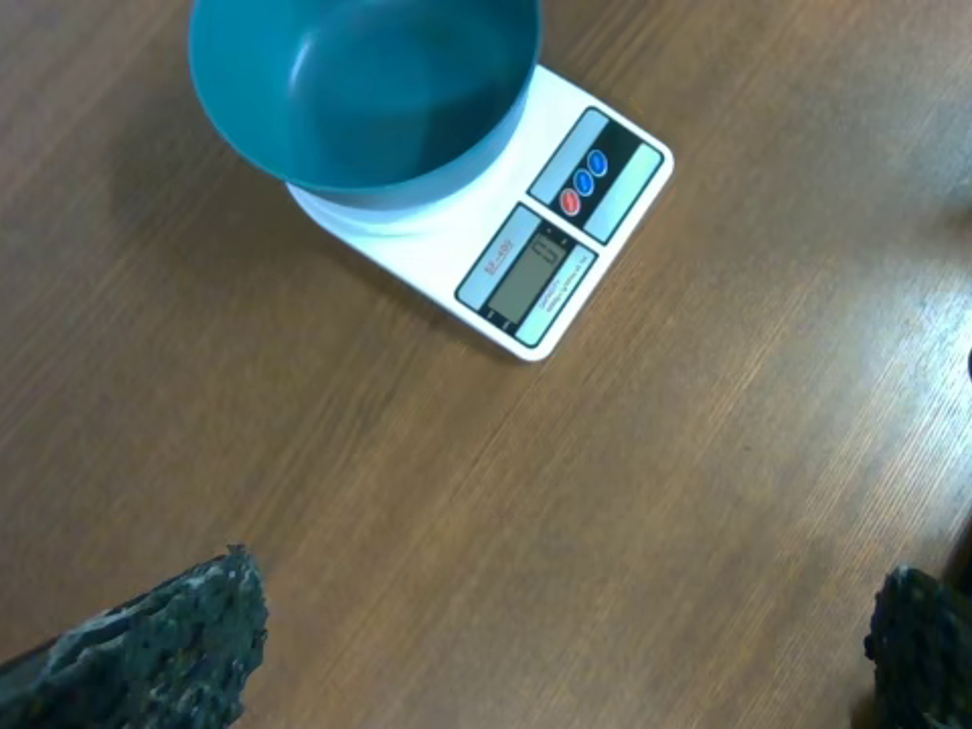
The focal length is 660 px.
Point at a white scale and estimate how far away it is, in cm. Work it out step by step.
Position in the image: (505, 250)
Edge pixels: (412, 284), (552, 74)
Span in pixels = sqrt((552 - 412)**2 + (284 - 74)**2) = 252 px
Actual span ~ 15.2 cm
Distance = focal length * actual span / span in pixels = 660 * 15.2 / 252 = 39.8 cm
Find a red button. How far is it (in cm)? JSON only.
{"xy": [572, 203], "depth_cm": 38.2}
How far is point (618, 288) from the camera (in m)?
0.393
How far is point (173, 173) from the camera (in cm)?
40.9
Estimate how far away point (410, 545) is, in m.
0.367
